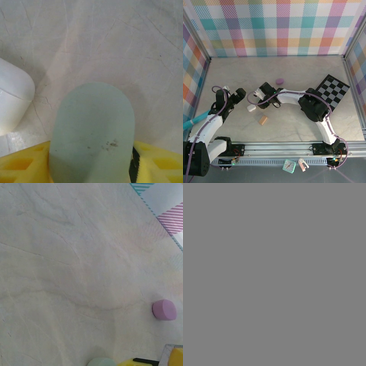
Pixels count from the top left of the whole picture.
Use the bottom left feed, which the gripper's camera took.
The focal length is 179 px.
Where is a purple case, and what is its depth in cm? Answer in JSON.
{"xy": [164, 309], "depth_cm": 34.5}
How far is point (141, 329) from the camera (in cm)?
32.5
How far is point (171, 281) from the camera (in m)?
0.454
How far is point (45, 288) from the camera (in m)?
0.217
